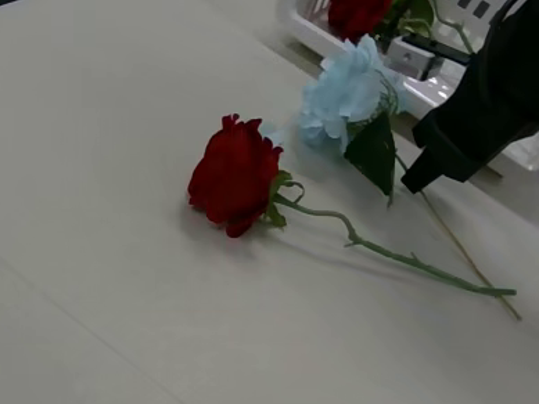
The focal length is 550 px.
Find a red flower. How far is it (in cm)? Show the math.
Location: (234, 175)
Edges: (212, 223), (258, 132)
Apparent span = √((258 − 212)² + (223 − 132)²) = 102 px
Actual span ≈ 7.8 cm
Depth = focal length × actual span ÷ apparent span = 550 × 7.8 ÷ 102 = 42.1 cm
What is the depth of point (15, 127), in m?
0.441
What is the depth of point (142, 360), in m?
0.349
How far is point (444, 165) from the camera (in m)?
0.460
